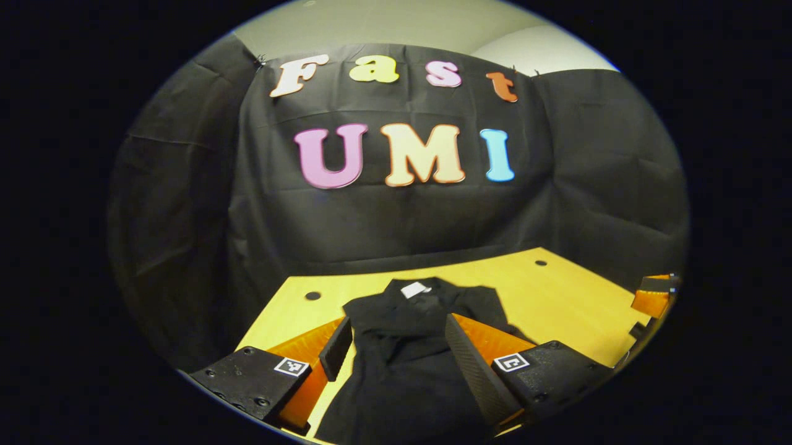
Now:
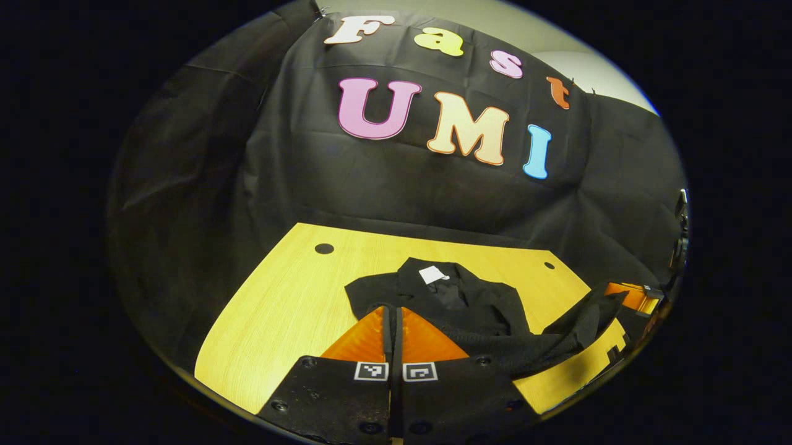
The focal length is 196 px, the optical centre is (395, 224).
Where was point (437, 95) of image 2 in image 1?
[383, 129]
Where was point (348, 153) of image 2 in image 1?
[320, 205]
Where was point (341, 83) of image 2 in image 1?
[296, 137]
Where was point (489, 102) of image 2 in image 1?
[435, 120]
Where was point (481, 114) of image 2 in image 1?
[430, 135]
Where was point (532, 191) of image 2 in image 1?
[504, 195]
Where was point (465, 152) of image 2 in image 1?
[424, 178]
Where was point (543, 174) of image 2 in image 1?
[510, 175]
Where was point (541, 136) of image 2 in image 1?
[496, 138]
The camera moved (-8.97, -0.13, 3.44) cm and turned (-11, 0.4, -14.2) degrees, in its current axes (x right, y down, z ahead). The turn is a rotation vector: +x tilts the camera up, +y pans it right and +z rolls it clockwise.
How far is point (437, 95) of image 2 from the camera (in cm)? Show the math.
In image 1: (383, 129)
Lens distortion: too large to triangulate
Estimated depth: about 58.2 cm
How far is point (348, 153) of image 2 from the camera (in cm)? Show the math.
In image 1: (320, 205)
Lens distortion: too large to triangulate
Estimated depth: about 67.2 cm
